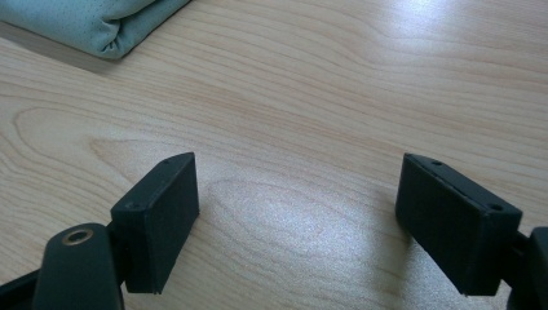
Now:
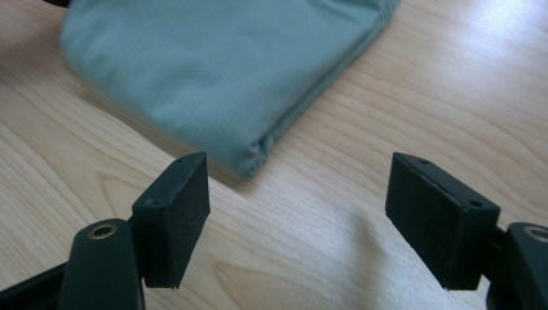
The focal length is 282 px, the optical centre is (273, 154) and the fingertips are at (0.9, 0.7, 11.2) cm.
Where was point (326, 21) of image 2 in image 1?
out of view
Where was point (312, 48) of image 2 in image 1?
out of view
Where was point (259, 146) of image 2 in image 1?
[117, 27]
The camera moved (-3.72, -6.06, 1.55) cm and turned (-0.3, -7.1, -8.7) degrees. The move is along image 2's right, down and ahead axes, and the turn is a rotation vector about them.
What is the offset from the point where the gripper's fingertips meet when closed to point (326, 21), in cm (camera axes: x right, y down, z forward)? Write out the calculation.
Same point in image 1: out of view, so can't triangulate
Depth ≈ 15.5 cm
Right of the camera = (x - centre x) * depth / focal length = (326 - 273) * 15.5 / 282 = 2.9 cm
Down from the camera = (y - centre y) * depth / focal length = (21 - 154) * 15.5 / 282 = -7.3 cm
From the fingertips = (right, down, depth) - fingertips = (2.9, -7.3, 15.5) - (0.9, 0.7, 11.2) = (2.0, -8.0, 4.3) cm
If I closed now, would that point be between the fingertips? no
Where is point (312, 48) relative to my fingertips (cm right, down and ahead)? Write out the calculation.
Same point in image 1: out of view, so can't triangulate
Depth ≈ 14.4 cm
Right of the camera = (x - centre x) * depth / focal length = (312 - 273) * 14.4 / 282 = 2.0 cm
Down from the camera = (y - centre y) * depth / focal length = (48 - 154) * 14.4 / 282 = -5.4 cm
From the fingertips = (right, down, depth) - fingertips = (2.0, -5.4, 14.4) - (0.9, 0.7, 11.2) = (1.1, -6.1, 3.2) cm
If I closed now, would that point be between the fingertips? no
